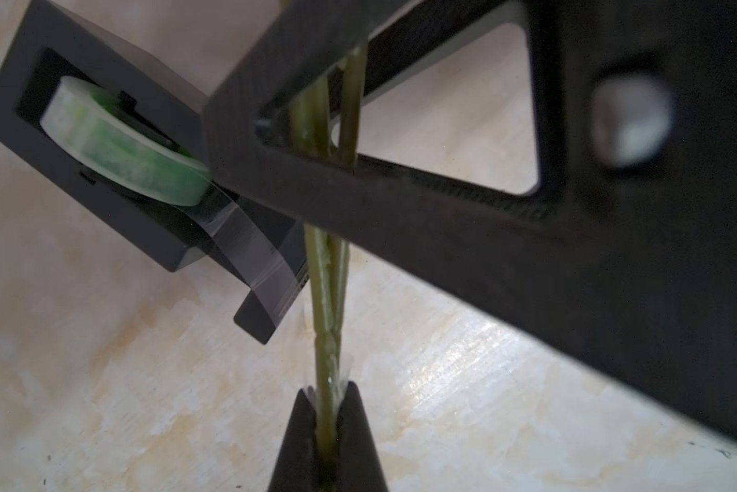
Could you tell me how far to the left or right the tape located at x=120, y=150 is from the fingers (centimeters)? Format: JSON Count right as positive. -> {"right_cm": -5.3}
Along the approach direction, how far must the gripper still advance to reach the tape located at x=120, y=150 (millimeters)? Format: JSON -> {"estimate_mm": 26}
